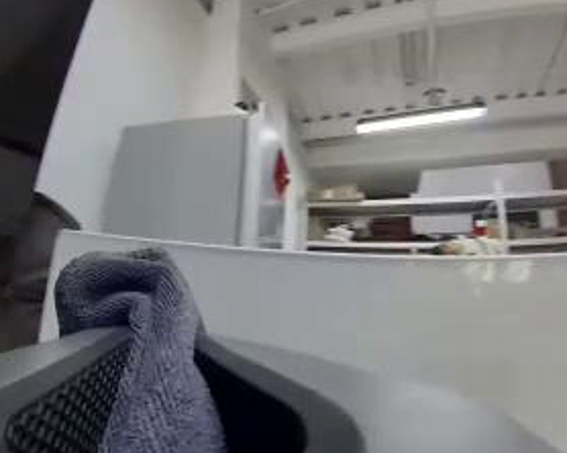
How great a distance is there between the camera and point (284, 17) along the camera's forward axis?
6.996ft

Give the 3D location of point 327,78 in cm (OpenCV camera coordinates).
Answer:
(50.2, -142.5, 294.7)

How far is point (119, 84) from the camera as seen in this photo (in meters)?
1.02

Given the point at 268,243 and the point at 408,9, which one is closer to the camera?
the point at 268,243

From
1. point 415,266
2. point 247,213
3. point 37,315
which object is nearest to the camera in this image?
point 415,266

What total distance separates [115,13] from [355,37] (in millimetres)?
1819

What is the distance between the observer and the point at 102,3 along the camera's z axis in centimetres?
89.7

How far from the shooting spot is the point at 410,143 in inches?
141.10

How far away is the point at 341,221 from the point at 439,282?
363.9 cm

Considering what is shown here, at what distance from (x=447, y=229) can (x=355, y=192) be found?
42.83 inches

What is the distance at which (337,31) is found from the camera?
215.8 cm

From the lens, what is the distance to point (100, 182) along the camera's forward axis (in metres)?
0.95

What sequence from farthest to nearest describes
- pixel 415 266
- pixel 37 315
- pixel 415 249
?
pixel 415 249 > pixel 37 315 > pixel 415 266

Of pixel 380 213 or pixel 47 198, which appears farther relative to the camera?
pixel 380 213

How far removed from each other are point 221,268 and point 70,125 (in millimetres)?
982

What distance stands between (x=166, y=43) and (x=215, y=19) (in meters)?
0.66

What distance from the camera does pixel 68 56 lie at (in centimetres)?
42.4

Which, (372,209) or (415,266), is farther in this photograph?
(372,209)

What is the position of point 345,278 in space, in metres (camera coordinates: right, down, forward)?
(0.029, 0.024, 0.152)

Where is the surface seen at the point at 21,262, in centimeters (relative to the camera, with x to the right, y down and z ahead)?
(-51.5, 9.7, 47.4)

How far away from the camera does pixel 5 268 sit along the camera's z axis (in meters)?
0.44

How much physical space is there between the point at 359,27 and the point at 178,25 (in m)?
1.39

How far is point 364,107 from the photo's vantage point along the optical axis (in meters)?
3.48
